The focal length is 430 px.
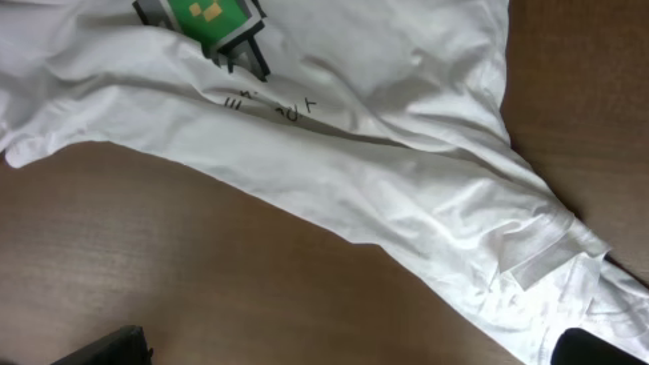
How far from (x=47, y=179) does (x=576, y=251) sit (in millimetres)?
482

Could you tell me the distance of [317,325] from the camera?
40.8 cm

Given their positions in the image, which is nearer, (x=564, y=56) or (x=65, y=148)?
(x=564, y=56)

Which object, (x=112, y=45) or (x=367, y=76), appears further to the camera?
(x=112, y=45)

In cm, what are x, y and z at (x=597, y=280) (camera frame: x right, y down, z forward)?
(20.5, 7.3, 30.8)

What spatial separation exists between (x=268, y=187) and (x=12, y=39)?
0.259 meters

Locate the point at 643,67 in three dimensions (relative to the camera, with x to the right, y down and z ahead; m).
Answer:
(0.232, -0.084, 0.300)

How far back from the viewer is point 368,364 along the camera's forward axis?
40.3 centimetres

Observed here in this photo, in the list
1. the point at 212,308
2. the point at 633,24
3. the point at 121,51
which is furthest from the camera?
the point at 212,308

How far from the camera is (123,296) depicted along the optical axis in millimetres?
455

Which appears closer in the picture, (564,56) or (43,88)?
(564,56)

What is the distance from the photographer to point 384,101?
34.4 centimetres

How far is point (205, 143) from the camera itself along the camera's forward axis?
0.389 metres

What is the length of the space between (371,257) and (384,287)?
30 mm

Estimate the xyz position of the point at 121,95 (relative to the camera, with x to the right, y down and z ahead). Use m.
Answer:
(-0.181, -0.078, 0.400)

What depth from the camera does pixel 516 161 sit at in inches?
12.68

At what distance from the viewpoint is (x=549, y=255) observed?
0.294 metres

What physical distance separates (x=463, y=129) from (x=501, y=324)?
172mm

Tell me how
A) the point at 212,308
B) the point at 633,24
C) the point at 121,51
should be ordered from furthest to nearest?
1. the point at 212,308
2. the point at 121,51
3. the point at 633,24

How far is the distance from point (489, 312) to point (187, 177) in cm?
29.6

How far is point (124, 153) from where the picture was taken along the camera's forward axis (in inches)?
16.54

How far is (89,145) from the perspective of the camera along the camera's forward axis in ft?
1.401

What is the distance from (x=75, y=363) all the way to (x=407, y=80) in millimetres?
304
